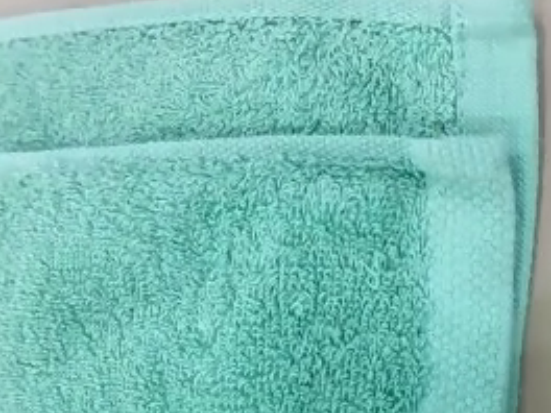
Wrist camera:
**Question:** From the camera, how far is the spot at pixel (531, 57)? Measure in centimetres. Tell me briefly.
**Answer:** Along the camera's viewing axis, the spot at pixel (531, 57) is 15 cm out.

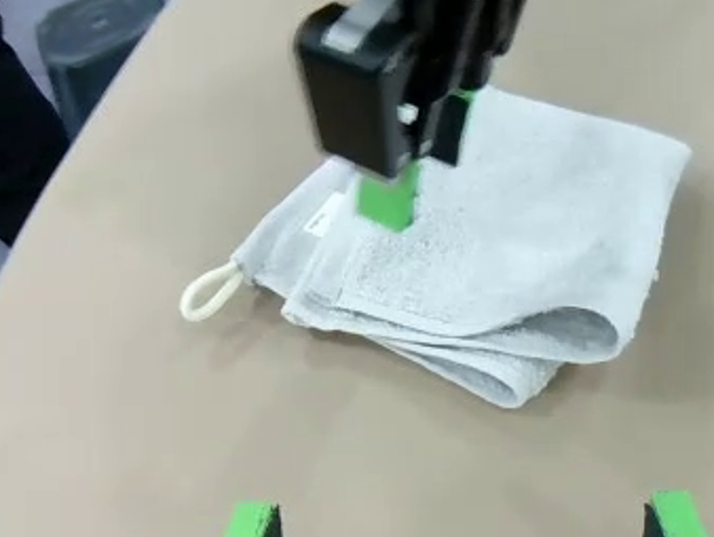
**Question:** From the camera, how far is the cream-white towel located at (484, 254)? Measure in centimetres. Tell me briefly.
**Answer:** Along the camera's viewing axis, the cream-white towel located at (484, 254) is 39 cm out.

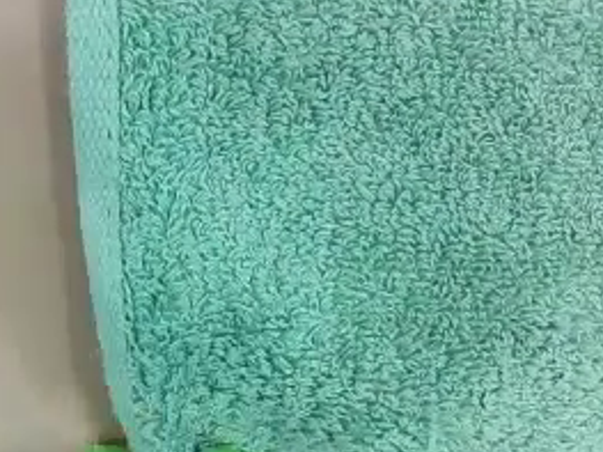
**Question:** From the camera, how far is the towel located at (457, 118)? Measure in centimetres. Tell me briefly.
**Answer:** Along the camera's viewing axis, the towel located at (457, 118) is 14 cm out.

